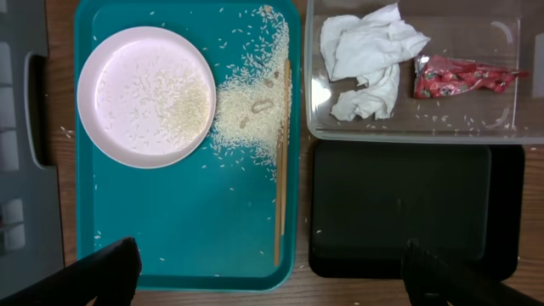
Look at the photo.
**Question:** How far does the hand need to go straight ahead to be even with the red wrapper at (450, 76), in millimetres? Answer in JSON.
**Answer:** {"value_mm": 290}

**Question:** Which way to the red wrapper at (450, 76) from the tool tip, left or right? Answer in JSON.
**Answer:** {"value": "right"}

